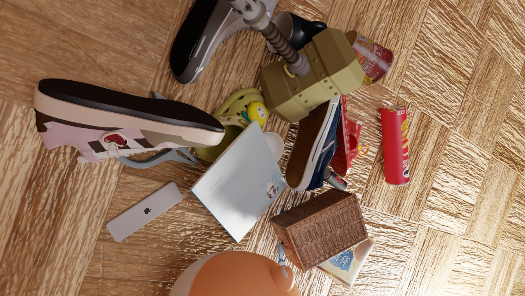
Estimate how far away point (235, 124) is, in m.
0.707
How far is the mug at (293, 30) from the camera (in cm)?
77.1
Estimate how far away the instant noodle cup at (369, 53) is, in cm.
90.2
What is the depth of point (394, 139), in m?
1.020
